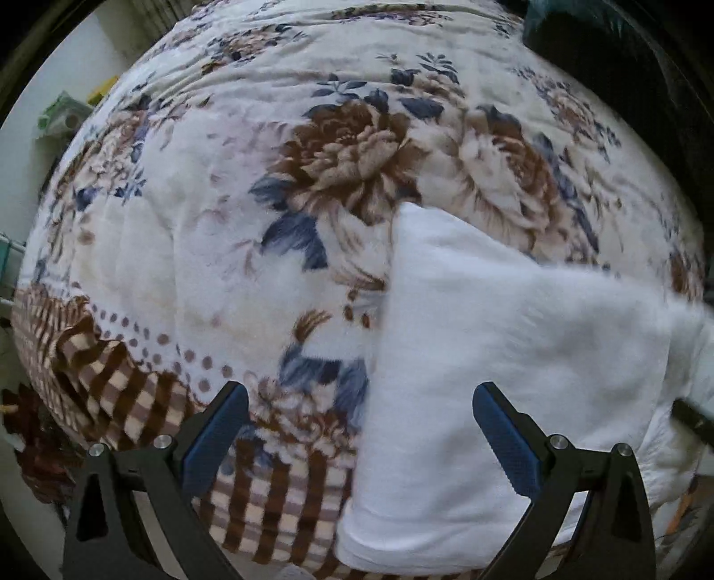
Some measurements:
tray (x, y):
not in this picture
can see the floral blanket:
true
